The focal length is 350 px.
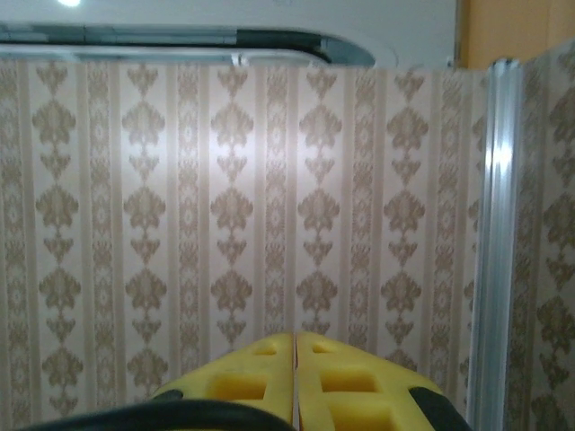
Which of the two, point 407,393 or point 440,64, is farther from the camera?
point 440,64

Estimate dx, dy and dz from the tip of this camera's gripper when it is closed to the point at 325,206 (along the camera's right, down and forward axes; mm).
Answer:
(57, -49, 478)

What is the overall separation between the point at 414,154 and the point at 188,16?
91.77 inches

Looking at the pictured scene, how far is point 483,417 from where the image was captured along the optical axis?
57.6 cm

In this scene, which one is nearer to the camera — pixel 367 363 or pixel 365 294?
pixel 367 363

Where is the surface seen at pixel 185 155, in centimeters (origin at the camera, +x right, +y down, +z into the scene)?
(-16.7, -9.5, 56.0)

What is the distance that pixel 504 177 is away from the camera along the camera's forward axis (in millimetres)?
542

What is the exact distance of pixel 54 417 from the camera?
1.924 ft

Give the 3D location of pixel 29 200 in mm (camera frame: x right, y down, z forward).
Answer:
(-421, -23, 559)

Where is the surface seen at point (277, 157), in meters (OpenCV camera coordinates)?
(-0.021, -0.092, 0.563)

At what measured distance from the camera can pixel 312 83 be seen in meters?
0.555

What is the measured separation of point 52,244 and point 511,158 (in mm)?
741

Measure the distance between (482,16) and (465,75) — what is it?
5.083 feet

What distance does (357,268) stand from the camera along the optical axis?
0.580 meters

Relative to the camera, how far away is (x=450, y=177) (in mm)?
571

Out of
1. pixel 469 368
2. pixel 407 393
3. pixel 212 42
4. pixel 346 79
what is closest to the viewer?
pixel 407 393

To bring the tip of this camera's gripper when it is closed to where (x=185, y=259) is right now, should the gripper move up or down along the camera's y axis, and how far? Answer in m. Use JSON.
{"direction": "down", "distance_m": 0.037}

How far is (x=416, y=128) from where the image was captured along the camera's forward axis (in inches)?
22.21

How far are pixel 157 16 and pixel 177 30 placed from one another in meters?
0.180

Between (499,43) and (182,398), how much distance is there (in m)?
1.993

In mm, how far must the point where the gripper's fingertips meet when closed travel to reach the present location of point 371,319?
531

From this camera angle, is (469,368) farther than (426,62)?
No

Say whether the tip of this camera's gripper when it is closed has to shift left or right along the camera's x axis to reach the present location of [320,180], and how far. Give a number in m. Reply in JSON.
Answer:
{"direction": "right", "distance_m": 0.047}

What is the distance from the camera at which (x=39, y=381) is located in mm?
581

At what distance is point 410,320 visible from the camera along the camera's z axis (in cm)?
58.8

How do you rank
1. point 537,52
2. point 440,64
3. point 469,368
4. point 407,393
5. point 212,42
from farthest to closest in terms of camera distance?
point 212,42
point 440,64
point 537,52
point 469,368
point 407,393

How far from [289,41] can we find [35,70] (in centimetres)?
237.0
